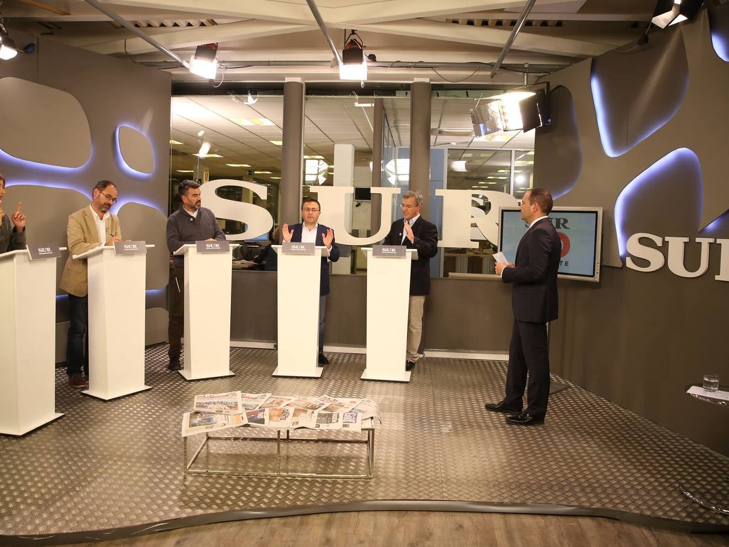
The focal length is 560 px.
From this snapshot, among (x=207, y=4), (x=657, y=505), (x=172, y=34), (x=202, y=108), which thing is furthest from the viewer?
(x=202, y=108)

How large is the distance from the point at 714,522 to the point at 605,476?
1.87ft

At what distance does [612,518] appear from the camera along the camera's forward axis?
2798mm

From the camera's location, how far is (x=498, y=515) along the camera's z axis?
9.11 feet

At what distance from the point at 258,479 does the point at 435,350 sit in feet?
11.5

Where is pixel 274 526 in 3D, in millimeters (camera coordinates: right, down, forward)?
(-416, 1173, 2616)

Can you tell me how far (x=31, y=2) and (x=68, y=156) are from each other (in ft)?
4.28

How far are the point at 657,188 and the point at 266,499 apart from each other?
345 cm

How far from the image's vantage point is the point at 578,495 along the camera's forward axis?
2.96 metres

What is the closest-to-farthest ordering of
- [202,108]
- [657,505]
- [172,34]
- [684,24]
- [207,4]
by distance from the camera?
[657,505] < [684,24] < [207,4] < [172,34] < [202,108]

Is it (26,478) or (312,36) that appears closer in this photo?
(26,478)

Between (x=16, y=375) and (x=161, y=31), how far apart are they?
3910mm

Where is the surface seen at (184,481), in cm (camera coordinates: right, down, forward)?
(-95, 110, 298)

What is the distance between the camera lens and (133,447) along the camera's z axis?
3.40 meters

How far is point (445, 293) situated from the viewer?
6.25 metres

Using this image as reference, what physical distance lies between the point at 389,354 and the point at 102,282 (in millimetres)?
2401

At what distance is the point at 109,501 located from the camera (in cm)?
274

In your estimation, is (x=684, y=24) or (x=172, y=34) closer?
(x=684, y=24)

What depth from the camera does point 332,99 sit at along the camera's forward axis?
6.61 m

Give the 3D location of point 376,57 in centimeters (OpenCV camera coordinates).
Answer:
(14, -238, 623)

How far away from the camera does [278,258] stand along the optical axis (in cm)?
478

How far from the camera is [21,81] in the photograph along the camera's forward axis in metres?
4.83

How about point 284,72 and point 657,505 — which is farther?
point 284,72
